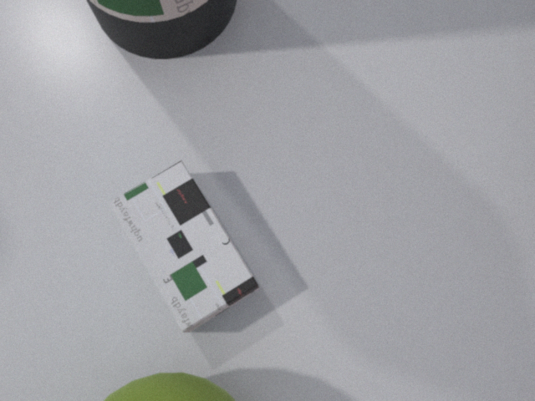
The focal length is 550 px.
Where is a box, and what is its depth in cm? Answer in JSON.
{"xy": [184, 246], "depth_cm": 27.2}
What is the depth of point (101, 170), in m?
0.31
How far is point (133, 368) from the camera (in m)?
0.28
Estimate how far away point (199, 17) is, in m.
0.30
